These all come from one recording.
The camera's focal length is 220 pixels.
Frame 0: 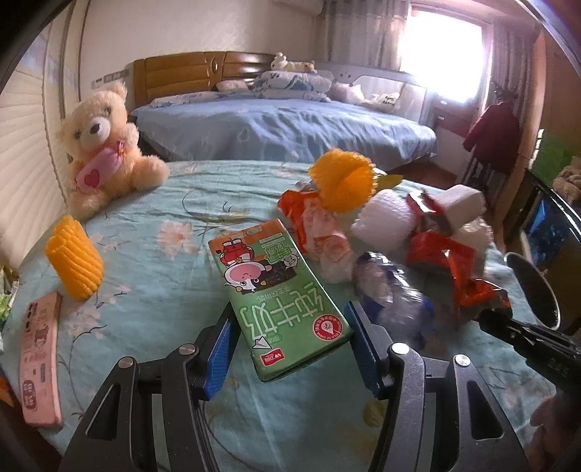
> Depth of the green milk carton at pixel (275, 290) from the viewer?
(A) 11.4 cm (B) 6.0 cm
A
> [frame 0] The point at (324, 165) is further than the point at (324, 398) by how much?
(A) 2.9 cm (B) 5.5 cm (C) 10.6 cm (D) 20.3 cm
C
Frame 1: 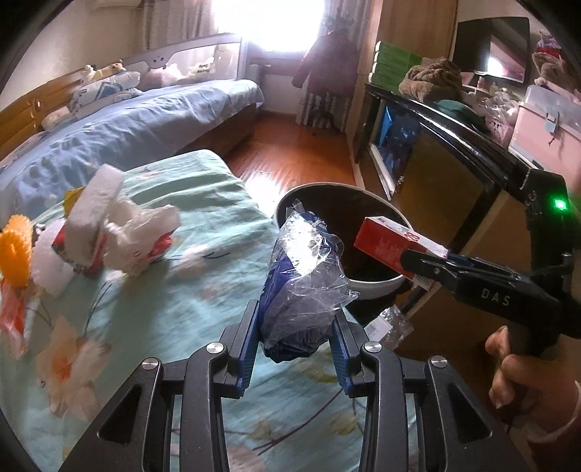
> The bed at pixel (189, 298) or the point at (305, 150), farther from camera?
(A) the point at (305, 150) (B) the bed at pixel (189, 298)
A
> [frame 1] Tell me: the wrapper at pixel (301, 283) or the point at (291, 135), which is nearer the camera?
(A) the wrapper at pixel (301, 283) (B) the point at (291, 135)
A
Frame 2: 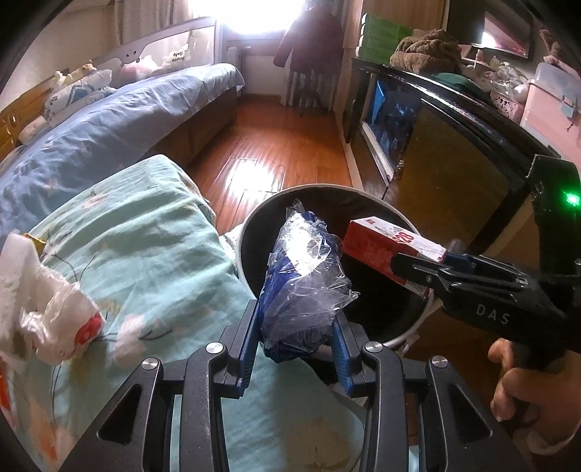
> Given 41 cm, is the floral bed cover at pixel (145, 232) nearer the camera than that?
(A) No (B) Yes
B
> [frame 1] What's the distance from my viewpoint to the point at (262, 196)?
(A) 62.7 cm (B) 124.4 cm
B
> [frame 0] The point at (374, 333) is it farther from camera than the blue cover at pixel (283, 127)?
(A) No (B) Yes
A
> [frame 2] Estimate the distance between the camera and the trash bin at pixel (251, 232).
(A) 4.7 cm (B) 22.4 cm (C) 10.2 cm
B
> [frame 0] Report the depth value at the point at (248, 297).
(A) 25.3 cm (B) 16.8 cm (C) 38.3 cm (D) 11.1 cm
D
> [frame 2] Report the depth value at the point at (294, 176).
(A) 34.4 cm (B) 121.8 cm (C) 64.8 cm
B
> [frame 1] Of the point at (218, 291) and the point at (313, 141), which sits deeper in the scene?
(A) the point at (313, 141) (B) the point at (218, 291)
A
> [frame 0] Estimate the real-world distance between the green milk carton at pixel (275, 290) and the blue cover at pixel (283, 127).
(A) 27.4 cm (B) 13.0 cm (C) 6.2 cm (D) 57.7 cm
D
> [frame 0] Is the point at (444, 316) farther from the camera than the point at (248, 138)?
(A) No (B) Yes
A
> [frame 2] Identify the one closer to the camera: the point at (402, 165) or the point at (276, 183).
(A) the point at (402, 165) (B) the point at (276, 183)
A
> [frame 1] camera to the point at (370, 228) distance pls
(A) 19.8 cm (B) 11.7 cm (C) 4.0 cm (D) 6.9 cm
A
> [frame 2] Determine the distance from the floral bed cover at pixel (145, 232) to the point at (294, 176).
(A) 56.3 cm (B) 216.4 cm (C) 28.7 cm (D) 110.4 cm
D
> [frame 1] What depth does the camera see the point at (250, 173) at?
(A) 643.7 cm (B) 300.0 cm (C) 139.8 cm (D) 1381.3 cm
C
